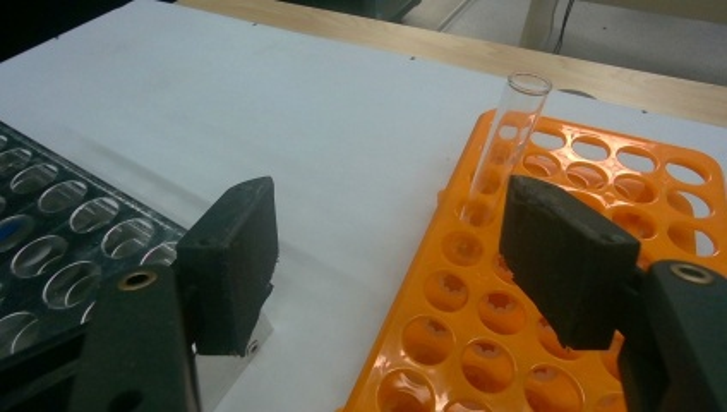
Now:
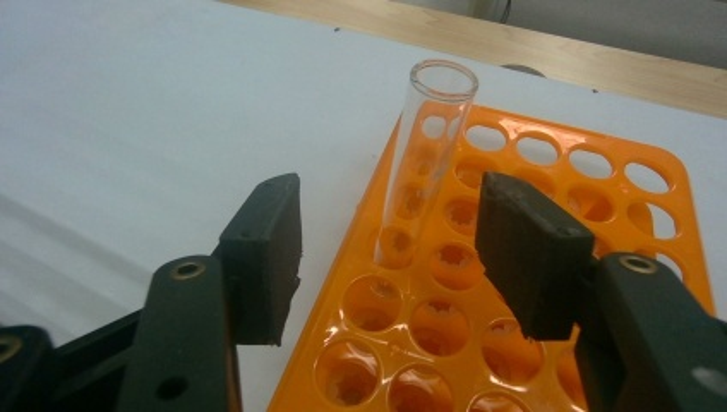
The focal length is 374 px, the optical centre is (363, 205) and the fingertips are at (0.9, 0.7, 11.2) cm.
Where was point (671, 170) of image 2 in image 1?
[707, 167]
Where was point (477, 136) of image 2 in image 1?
[540, 140]
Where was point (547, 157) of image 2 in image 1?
[599, 154]
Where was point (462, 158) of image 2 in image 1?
[528, 154]
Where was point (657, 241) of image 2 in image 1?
[694, 219]
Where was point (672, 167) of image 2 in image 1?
[708, 165]
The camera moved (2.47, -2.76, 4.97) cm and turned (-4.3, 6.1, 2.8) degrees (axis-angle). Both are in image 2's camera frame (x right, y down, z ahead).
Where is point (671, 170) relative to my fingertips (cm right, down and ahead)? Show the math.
Match in image 1: (707, 167)
Lens distortion: small
Corrected for the turn = (707, 167) rotated by (4.3, -6.1, -2.8) degrees = (640, 128)
Parallax in y = 128 - 170 = -42 px
Pixels from centre = 128 - 205 = -77 px
Depth = (focal length * move down - pixels from centre * move ahead) / parallax = (374 * (-2.76) - (-77) * 4.97) / (-42) = (-1032.24 - (-382.69)) / (-42) = -649.55 / (-42) = 15.5 cm
Right of the camera = (x - centre x) * depth / focal length = (671 - 363) * 15.5 / 374 = 12.8 cm
Down from the camera = (y - centre y) * depth / focal length = (170 - 205) * 15.5 / 374 = -1.5 cm
Offset = (right, down, depth) - fingertips = (12.8, -1.5, 15.5) - (0.9, 0.7, 11.2) = (11.9, -2.2, 4.3) cm
Would the fingertips close on that exact spot? no
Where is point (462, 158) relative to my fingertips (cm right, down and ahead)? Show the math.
Match in image 1: (528, 154)
Lens distortion: small
Corrected for the turn = (528, 154) rotated by (4.3, -6.1, -2.8) degrees = (481, 121)
Parallax in y = 121 - 158 = -37 px
Pixels from centre = 121 - 205 = -84 px
Depth = (focal length * move down - pixels from centre * move ahead) / parallax = (374 * (-2.76) - (-84) * 4.97) / (-37) = (-1032.24 - (-417.48)) / (-37) = -614.76 / (-37) = 16.6 cm
Right of the camera = (x - centre x) * depth / focal length = (462 - 363) * 16.6 / 374 = 4.4 cm
Down from the camera = (y - centre y) * depth / focal length = (158 - 205) * 16.6 / 374 = -2.1 cm
Offset = (right, down, depth) - fingertips = (4.4, -2.1, 16.6) - (0.9, 0.7, 11.2) = (3.5, -2.8, 5.4) cm
Would the fingertips close on that exact spot? no
